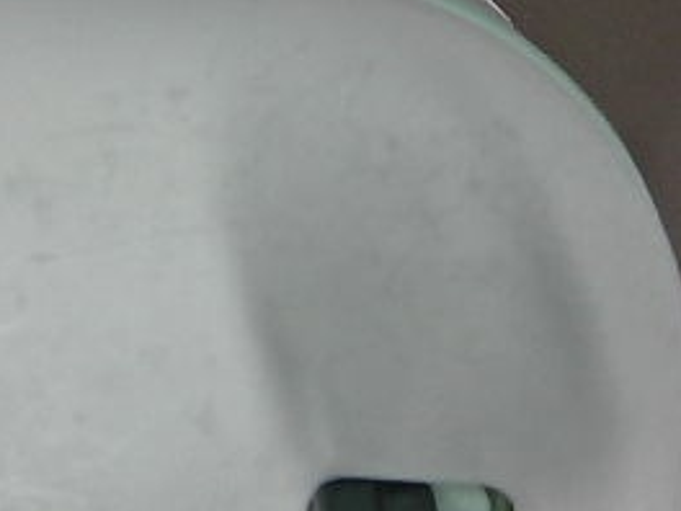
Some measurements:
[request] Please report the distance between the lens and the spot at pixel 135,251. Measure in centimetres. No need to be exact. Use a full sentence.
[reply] The estimated depth of the spot at pixel 135,251 from the camera is 15 centimetres.
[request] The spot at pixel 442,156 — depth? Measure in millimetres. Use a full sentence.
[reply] Relative to the camera, the spot at pixel 442,156 sits at a depth of 145 millimetres.
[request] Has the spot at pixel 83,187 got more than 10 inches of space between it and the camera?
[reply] No.
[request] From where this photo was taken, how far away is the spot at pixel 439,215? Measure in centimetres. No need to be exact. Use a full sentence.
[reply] The spot at pixel 439,215 appears at a camera distance of 15 centimetres.
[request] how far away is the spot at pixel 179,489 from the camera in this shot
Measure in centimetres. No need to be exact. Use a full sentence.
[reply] In this image, the depth of the spot at pixel 179,489 is roughly 15 centimetres.
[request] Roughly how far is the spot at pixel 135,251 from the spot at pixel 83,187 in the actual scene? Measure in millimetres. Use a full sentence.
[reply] The spot at pixel 83,187 lies at a distance from the spot at pixel 135,251 of about 10 millimetres.
